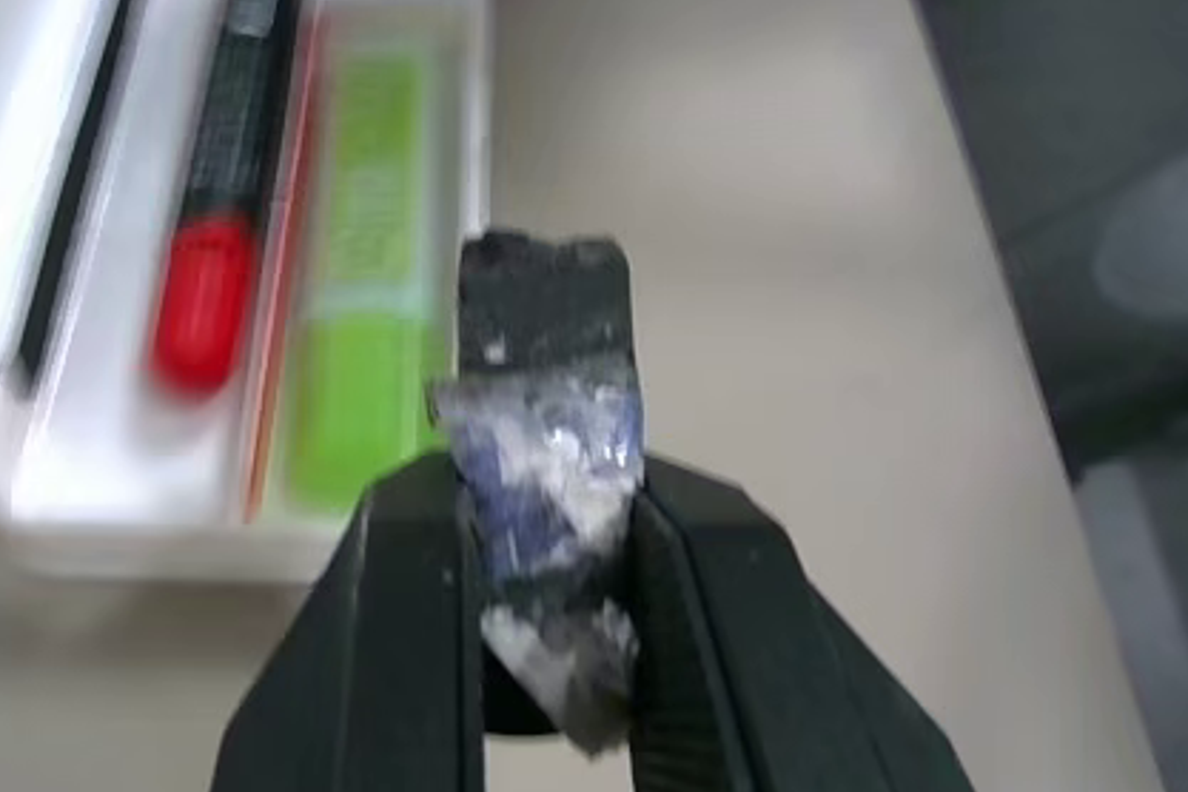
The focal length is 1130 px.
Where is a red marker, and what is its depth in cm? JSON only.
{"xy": [223, 160], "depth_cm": 20.4}
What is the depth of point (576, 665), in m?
0.08
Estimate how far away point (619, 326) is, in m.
0.10
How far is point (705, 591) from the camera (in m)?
0.07
